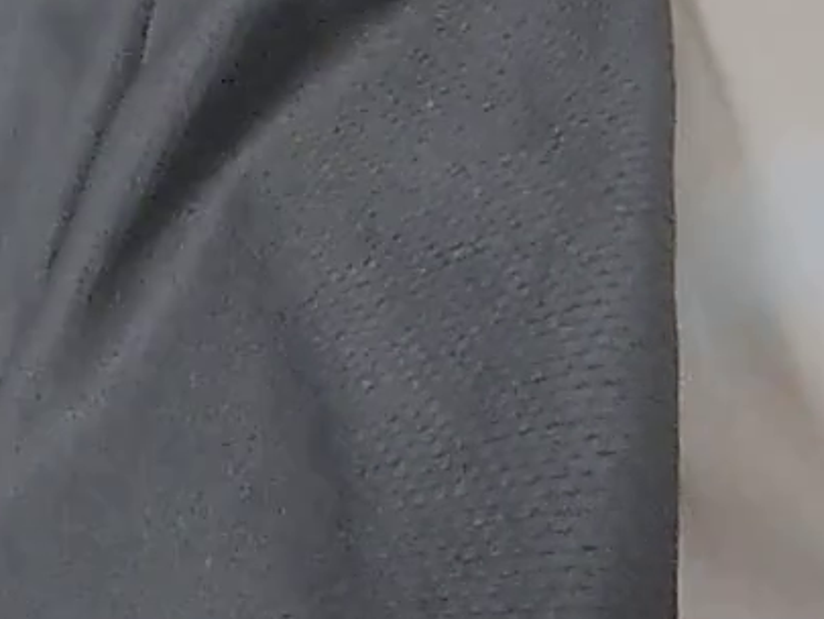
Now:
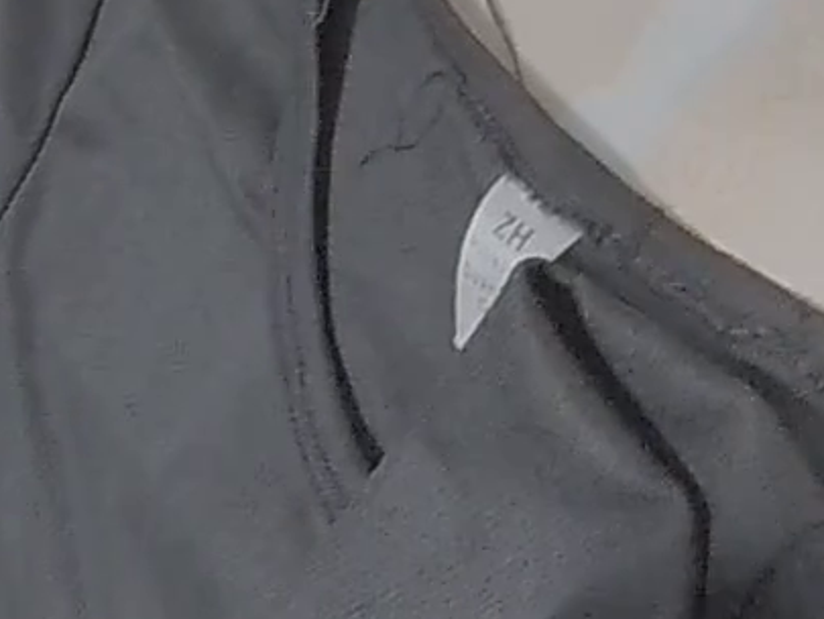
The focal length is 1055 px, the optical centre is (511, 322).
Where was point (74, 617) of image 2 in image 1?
out of view
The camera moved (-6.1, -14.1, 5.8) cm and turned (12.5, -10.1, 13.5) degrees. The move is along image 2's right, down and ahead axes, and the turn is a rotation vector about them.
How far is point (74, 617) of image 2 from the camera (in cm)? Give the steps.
Same point in image 1: out of view, so can't triangulate
Depth ≈ 25.7 cm
